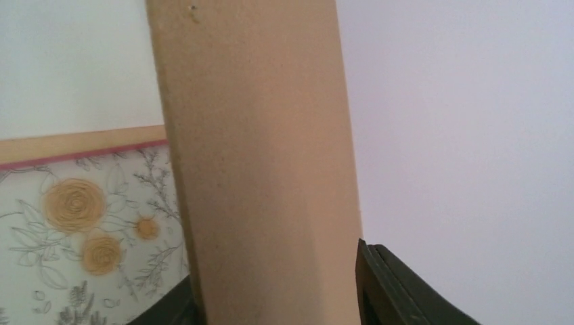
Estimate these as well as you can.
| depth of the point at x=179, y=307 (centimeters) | 5.8 |
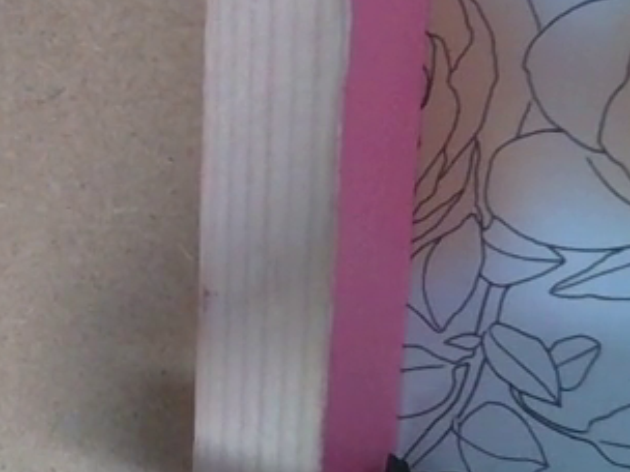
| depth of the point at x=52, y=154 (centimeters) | 10.9 |
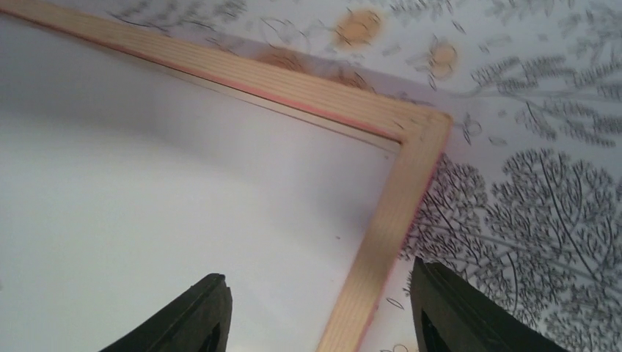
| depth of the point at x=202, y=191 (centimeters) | 17.4 |
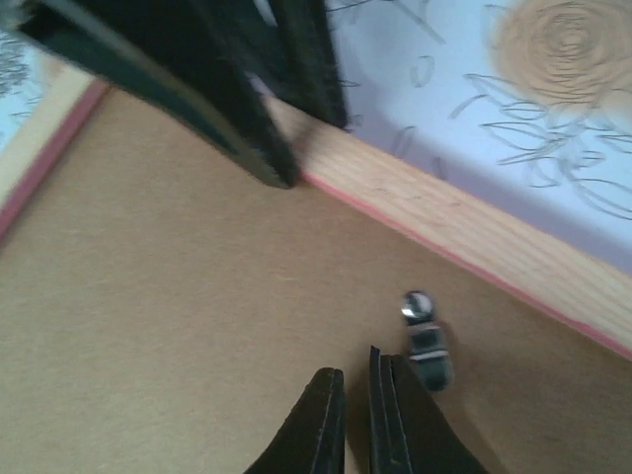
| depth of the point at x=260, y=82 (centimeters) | 12.0 |
